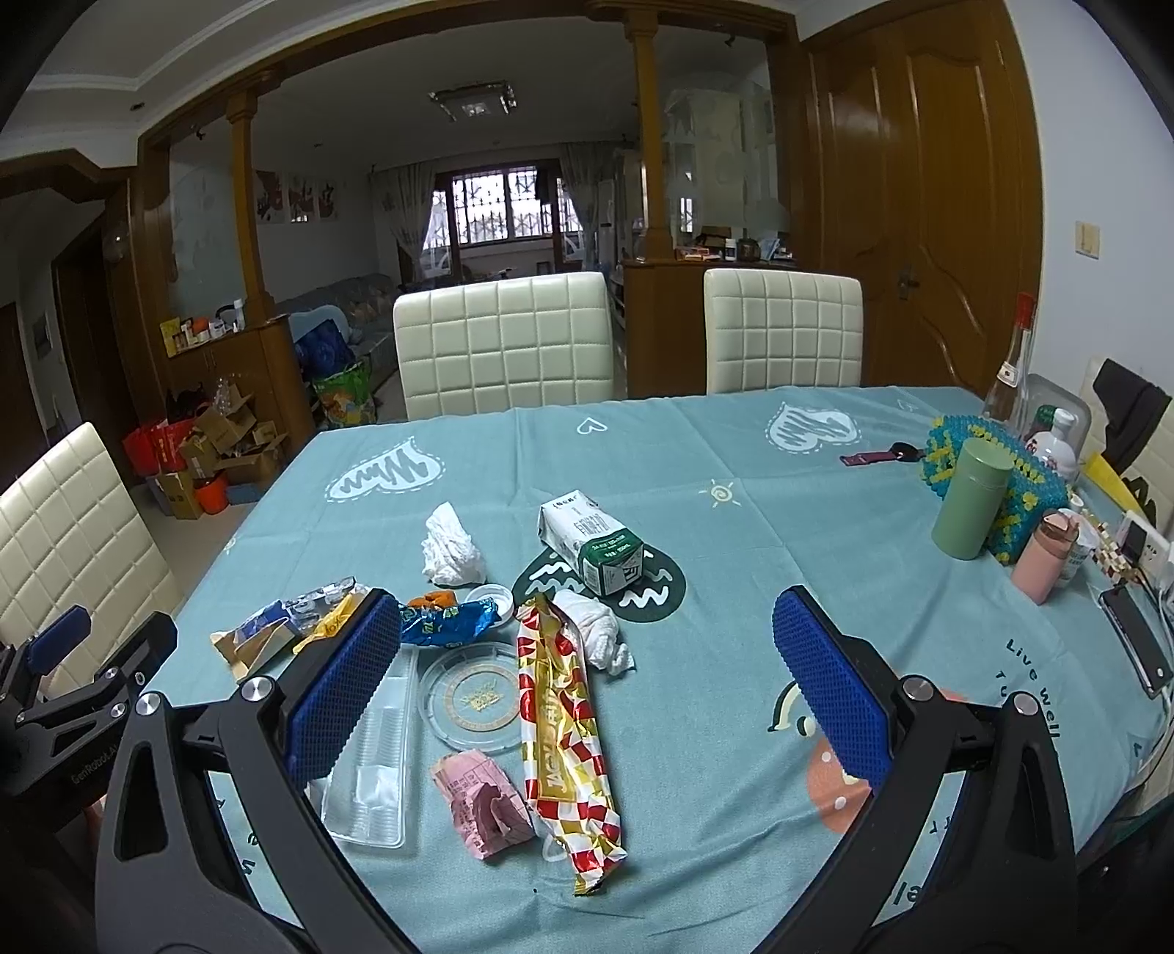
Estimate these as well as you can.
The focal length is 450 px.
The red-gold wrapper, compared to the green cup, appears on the left side in the image.
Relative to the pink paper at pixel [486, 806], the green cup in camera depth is farther.
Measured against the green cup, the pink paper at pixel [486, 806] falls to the left in the image.
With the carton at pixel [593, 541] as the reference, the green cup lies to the right in the picture.
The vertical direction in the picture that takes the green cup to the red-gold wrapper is down.
